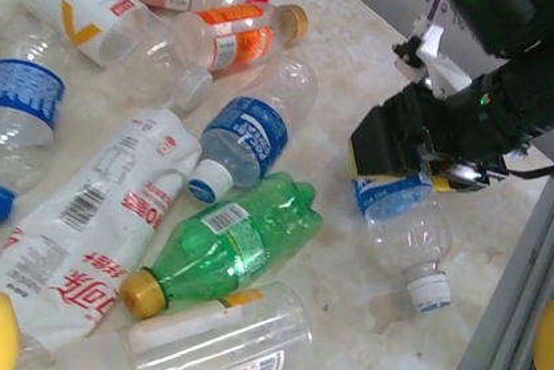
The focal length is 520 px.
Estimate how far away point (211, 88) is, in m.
0.52
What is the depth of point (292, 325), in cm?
34.5
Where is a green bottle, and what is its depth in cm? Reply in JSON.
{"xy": [235, 240], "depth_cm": 35.8}
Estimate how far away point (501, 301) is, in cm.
49.4
